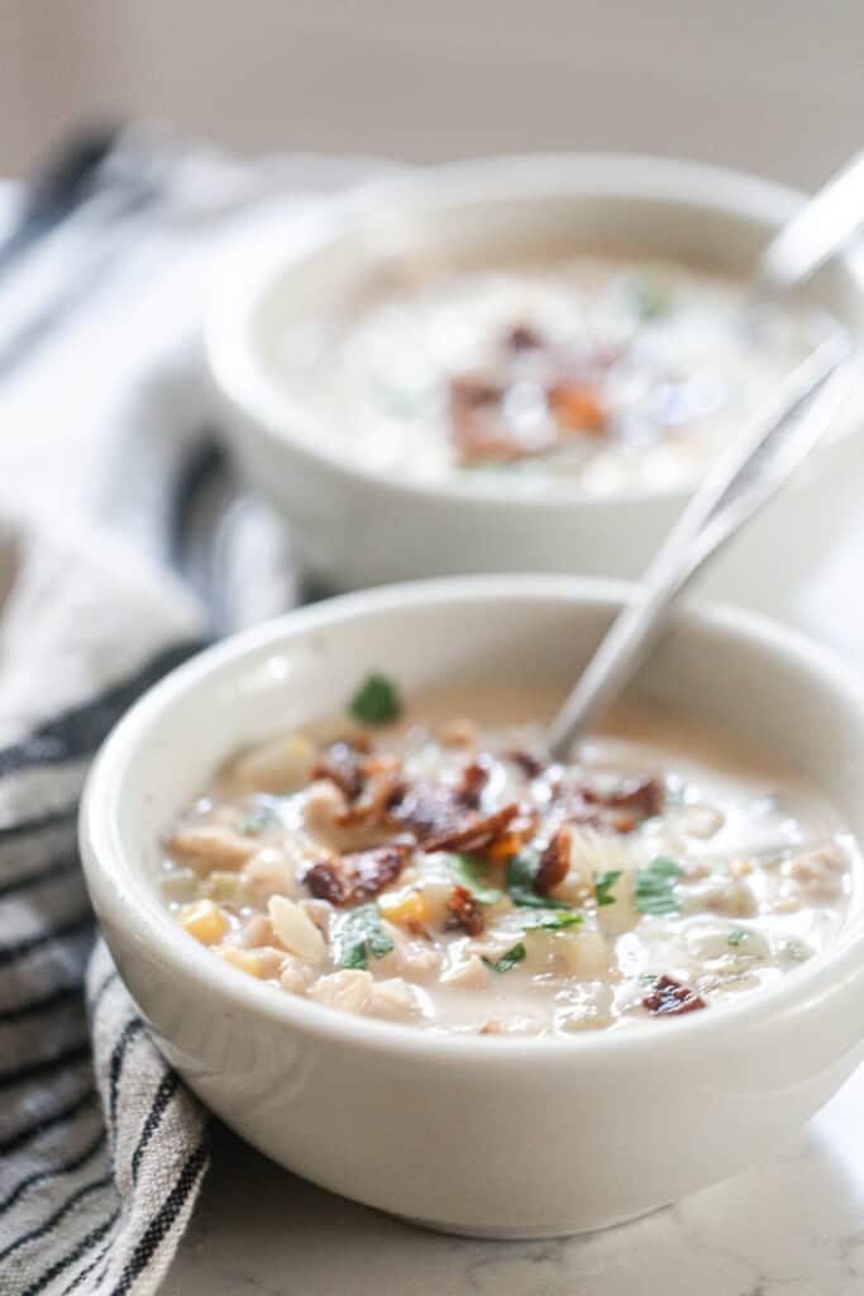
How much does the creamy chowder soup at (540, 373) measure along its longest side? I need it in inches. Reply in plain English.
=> The longest side of the creamy chowder soup at (540, 373) is approximately 4.2 inches.
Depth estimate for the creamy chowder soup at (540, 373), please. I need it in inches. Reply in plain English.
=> The creamy chowder soup at (540, 373) lies at roughly 23.6 inches from the camera.
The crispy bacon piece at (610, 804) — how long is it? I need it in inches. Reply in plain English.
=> Along its longest axis, the crispy bacon piece at (610, 804) measures 0.7 inches.
